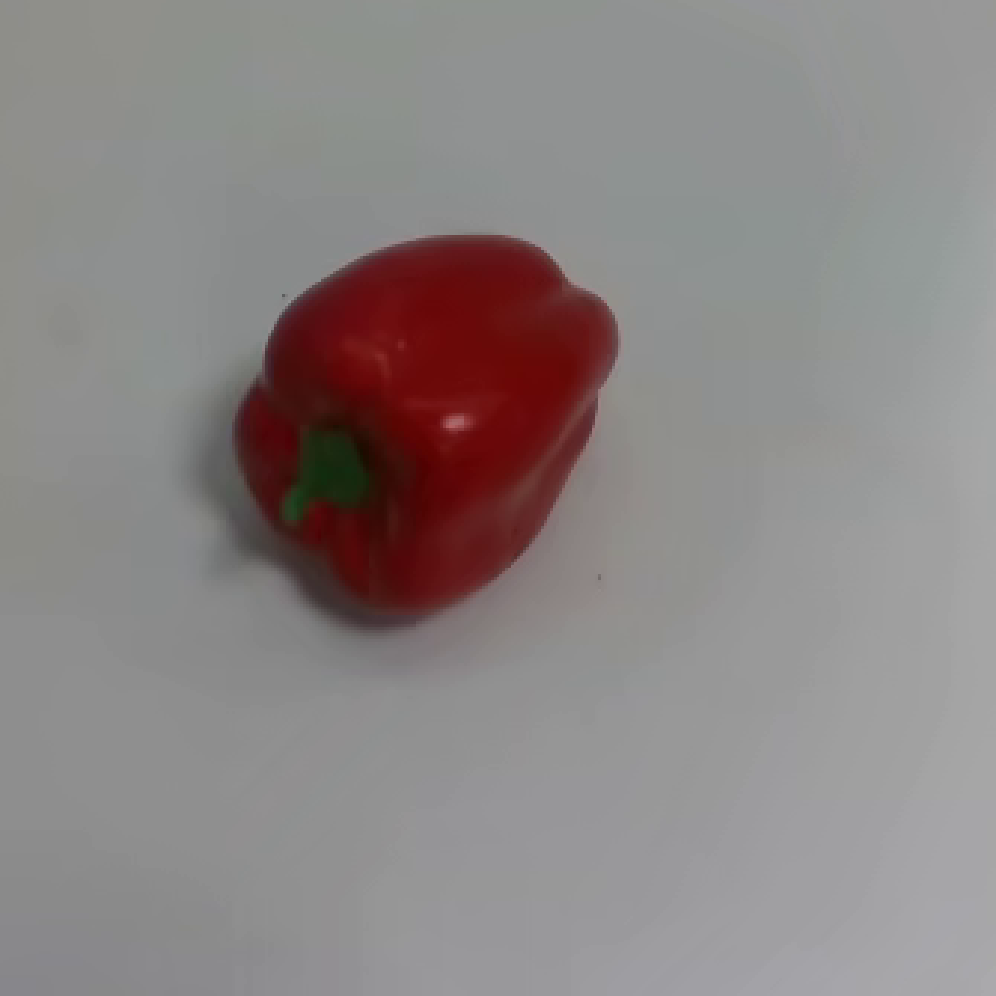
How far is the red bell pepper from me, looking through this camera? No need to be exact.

about 371 millimetres

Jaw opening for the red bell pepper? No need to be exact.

about 77 millimetres

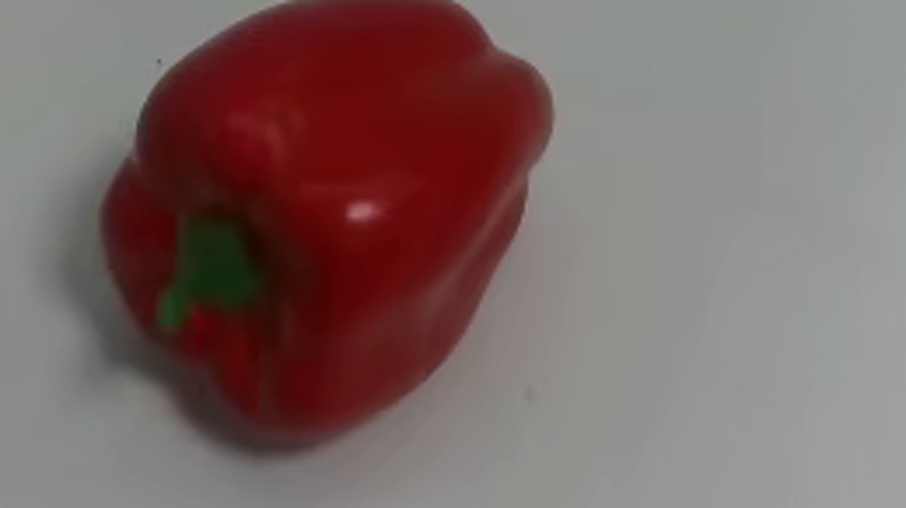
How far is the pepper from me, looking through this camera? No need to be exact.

about 372 millimetres

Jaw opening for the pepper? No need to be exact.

about 90 millimetres

